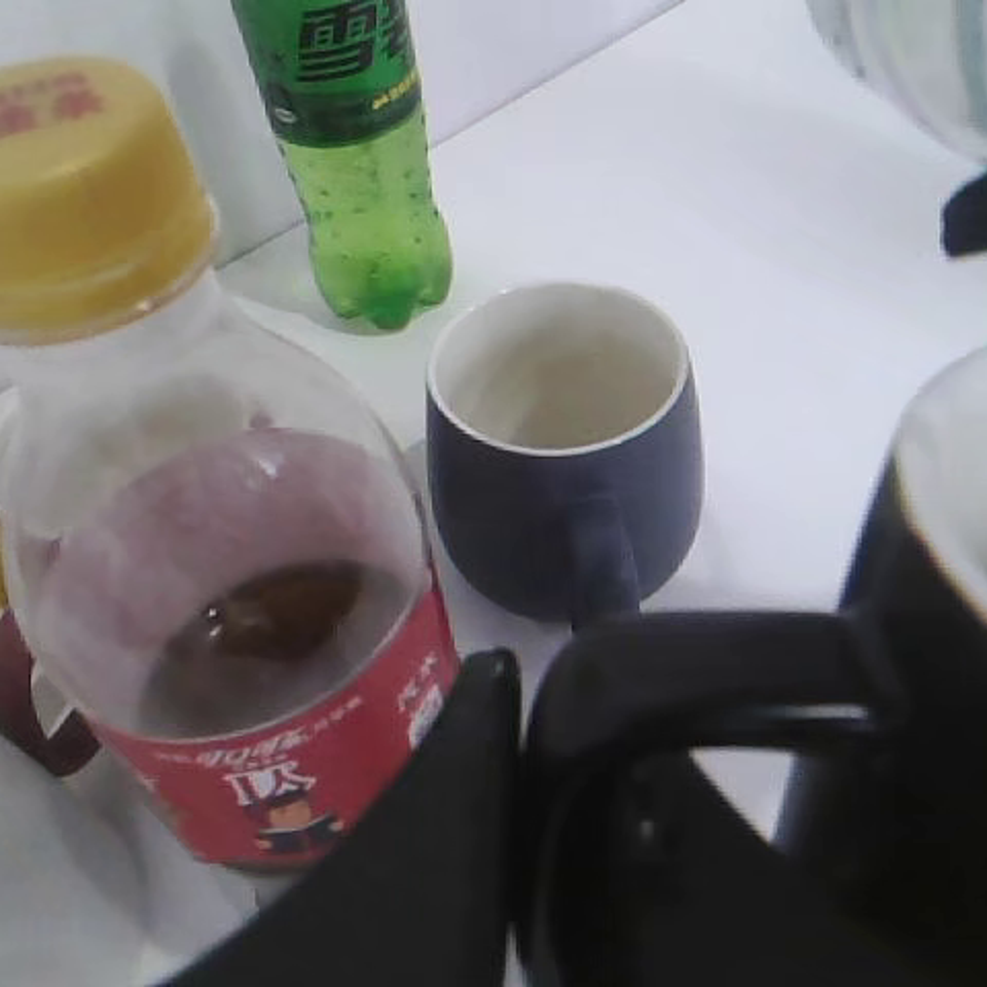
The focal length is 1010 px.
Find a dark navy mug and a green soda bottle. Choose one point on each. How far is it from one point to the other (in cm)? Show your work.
Dark navy mug: at (562, 453), depth ≈ 25.5 cm
Green soda bottle: at (356, 142), depth ≈ 37.2 cm
Difference in the image plane ≈ 13.5 cm
Depth difference = 37.2 − 25.5 = 11.7 cm
Straight-line distance = √(difference in the image plane² + depth difference²) = √(13.5² + 11.7²) = 17.9 cm
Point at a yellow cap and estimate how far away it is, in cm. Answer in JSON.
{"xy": [54, 196], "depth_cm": 10.4}
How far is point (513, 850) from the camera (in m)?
0.089
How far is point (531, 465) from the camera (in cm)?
26.0
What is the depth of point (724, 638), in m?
0.090
